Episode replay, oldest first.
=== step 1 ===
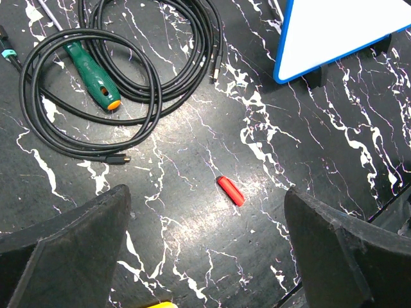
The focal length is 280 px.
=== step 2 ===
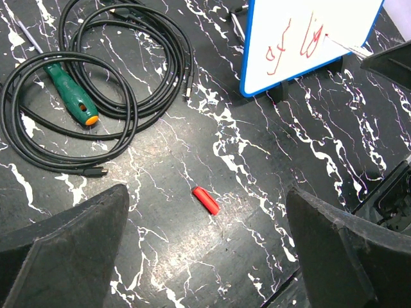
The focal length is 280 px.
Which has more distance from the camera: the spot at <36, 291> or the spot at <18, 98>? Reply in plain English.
Checking the spot at <18, 98> against the spot at <36, 291>, the farther from the camera turns out to be the spot at <18, 98>.

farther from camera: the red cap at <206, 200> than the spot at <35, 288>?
yep

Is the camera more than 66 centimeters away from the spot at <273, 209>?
nope

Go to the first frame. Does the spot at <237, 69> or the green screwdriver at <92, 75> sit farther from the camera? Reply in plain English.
Ranking the spot at <237, 69> and the green screwdriver at <92, 75> by depth, the farther comes out as the spot at <237, 69>.

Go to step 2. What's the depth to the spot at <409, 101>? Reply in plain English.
The estimated depth of the spot at <409, 101> from the camera is 55.9 centimeters.

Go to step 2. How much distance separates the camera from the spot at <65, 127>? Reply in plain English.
Measured from the camera, the spot at <65, 127> is 33.0 centimeters away.

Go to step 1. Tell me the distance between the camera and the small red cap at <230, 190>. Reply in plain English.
The small red cap at <230, 190> lies at roughly 34.2 centimeters from the camera.

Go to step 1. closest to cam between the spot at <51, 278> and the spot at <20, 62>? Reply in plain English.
Between the spot at <51, 278> and the spot at <20, 62>, the one closer to the camera is the spot at <51, 278>.

